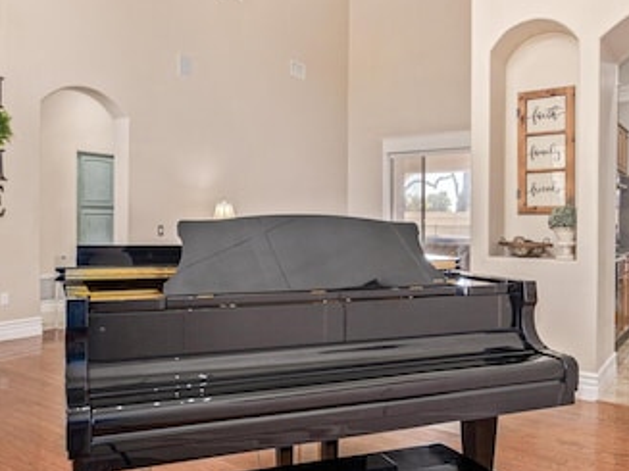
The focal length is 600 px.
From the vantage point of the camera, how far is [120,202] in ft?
21.4

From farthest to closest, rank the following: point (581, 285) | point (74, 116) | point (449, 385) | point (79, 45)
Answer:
point (74, 116), point (79, 45), point (581, 285), point (449, 385)

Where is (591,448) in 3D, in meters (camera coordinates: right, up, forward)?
(1.42, -1.09, 3.25)

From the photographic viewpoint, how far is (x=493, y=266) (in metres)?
4.47

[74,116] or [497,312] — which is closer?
[497,312]

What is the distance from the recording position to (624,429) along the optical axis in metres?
3.56

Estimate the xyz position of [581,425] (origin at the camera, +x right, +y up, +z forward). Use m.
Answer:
(1.52, -1.08, 3.60)

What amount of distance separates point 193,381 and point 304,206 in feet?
23.7

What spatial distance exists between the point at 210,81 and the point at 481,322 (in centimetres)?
595

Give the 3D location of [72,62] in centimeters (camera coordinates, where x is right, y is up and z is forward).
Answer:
(-244, 174, 582)

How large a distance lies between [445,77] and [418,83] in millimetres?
419

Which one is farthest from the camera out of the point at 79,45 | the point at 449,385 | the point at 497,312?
the point at 79,45

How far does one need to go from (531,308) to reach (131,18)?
18.5 feet

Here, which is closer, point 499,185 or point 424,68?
point 499,185

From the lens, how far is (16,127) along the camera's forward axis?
5.37m

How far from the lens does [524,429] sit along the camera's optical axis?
3.49 m

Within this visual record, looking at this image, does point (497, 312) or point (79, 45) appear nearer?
point (497, 312)

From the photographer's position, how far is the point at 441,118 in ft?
28.2

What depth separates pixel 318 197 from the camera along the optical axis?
9.10 meters

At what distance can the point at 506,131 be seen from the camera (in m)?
4.75

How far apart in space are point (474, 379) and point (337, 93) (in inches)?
316

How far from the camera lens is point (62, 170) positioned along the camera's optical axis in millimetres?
7480

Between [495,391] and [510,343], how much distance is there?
28 cm
